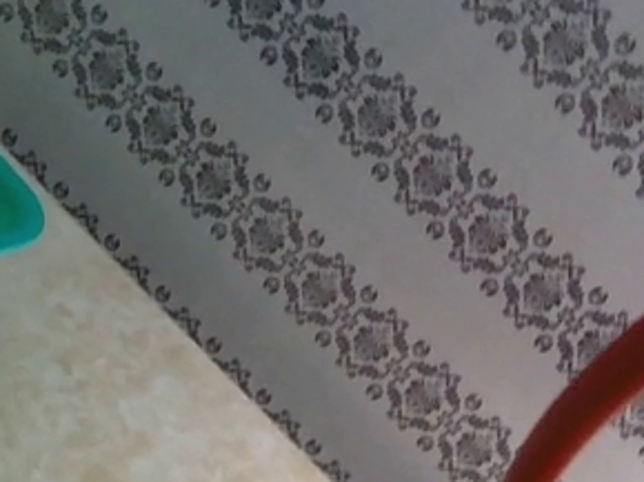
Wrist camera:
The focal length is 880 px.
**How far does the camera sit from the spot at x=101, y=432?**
About 550 mm

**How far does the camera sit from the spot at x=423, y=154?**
About 650 mm

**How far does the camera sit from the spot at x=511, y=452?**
About 676 mm

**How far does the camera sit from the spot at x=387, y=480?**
About 720 mm

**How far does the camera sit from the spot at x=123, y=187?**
About 747 mm

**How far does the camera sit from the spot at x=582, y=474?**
About 659 mm

